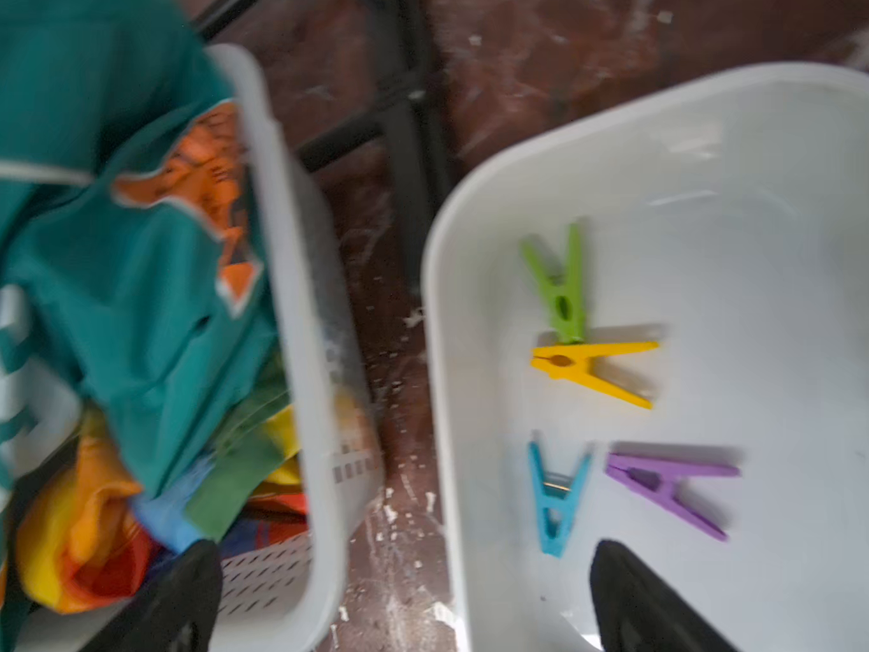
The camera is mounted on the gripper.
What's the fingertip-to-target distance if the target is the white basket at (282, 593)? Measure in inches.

4.7

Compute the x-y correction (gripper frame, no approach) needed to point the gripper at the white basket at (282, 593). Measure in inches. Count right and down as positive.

(-2.0, 3.7)

